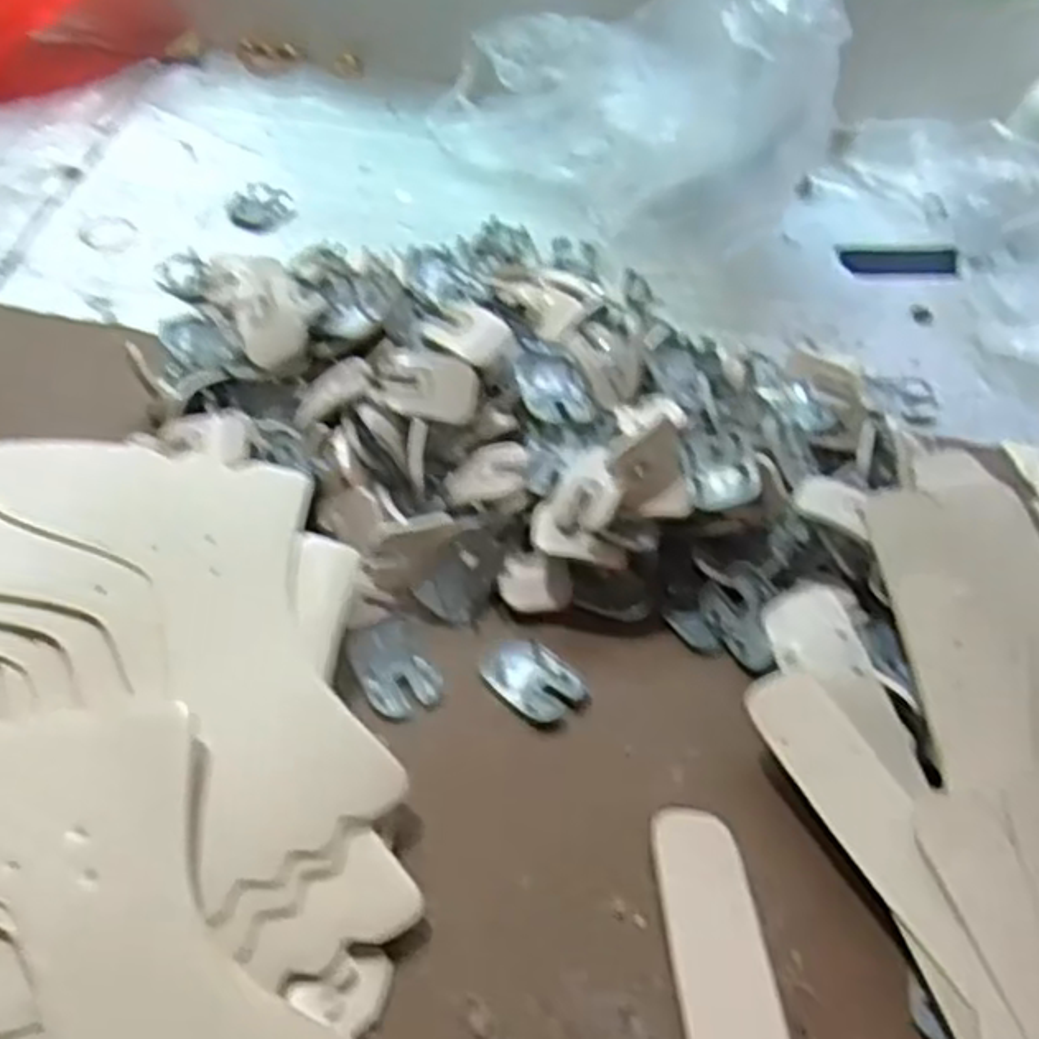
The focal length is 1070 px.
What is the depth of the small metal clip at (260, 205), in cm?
66.3
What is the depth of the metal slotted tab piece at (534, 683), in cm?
43.5
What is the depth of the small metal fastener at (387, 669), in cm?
43.1
